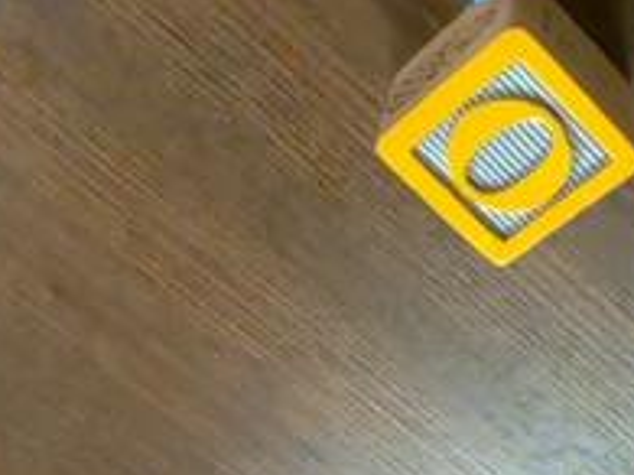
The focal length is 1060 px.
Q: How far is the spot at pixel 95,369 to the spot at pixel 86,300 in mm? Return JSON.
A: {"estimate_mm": 19}
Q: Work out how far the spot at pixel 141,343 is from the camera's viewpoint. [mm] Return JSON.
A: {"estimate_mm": 235}
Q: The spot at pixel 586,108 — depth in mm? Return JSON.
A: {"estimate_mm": 159}
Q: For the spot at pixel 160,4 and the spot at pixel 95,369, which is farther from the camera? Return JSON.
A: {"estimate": "spot at pixel 95,369"}
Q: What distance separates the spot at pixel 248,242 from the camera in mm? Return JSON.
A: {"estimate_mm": 217}
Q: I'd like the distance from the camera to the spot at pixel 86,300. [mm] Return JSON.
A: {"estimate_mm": 232}
